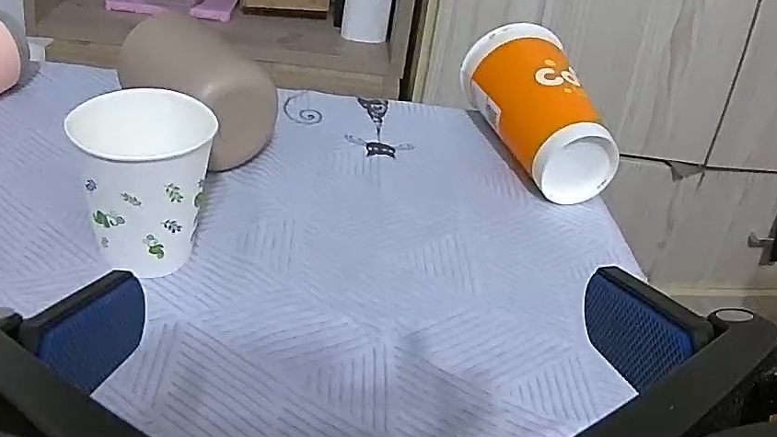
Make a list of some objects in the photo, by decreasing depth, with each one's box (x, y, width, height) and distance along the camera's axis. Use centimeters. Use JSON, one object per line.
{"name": "orange paper cup", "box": [460, 23, 160, 181], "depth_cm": 47.3}
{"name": "beige cup", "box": [117, 13, 160, 158], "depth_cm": 41.4}
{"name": "white paper cup", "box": [64, 88, 154, 190], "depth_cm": 33.5}

